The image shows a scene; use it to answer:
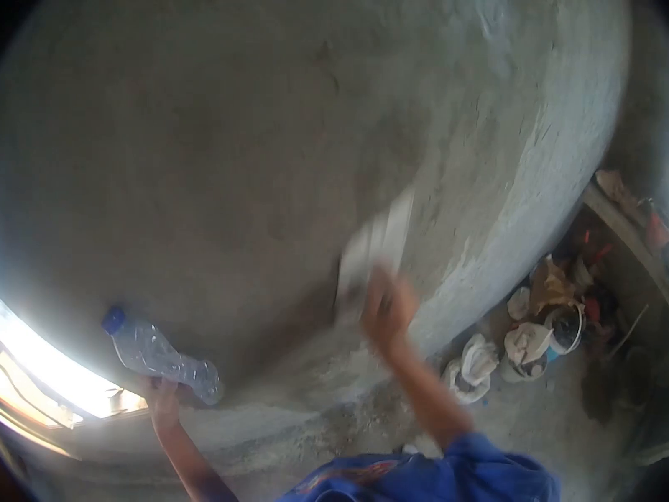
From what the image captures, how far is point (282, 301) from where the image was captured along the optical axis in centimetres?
31.4

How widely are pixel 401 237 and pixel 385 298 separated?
84mm

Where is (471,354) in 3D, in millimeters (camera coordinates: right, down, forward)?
(779, 592, 1236)

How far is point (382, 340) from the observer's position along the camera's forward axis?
1.097 ft

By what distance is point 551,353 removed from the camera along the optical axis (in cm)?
101.2

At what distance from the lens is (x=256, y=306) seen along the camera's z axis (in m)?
0.30

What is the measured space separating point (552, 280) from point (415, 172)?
164.1 cm

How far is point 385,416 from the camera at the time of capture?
1.17 m

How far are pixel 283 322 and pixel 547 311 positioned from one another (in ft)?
5.45

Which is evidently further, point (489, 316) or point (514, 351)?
point (489, 316)

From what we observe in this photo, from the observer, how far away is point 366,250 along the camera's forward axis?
0.32 m

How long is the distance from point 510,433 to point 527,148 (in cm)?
154.0

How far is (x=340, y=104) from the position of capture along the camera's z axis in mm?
182

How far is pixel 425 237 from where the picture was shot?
374 millimetres

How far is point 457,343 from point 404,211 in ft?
4.43

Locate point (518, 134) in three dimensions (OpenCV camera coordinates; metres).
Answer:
(0.298, -0.191, 0.308)

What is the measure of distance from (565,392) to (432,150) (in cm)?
192.6

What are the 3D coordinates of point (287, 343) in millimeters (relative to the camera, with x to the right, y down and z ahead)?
(-75, 147, 386)

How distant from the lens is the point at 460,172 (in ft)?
1.01
